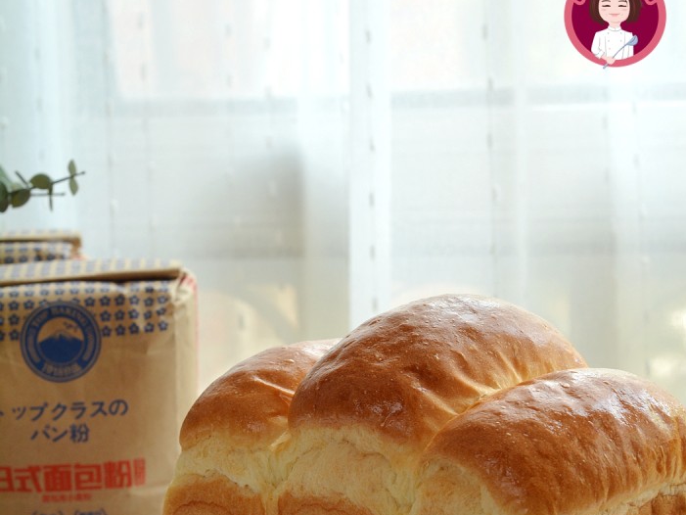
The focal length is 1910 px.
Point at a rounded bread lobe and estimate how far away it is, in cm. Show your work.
Location: (428, 365)
Edges: (292, 403), (559, 333)
Size in pixels = √((559 − 292)² + (403 − 333)²) = 276 px
True size ≈ 9.5 cm
Distance from the camera = focal length × true size ÷ size in pixels = 1910 × 9.5 ÷ 276 = 65.7 cm
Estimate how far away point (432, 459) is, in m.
0.628
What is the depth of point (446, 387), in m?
0.642
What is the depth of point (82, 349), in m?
0.888
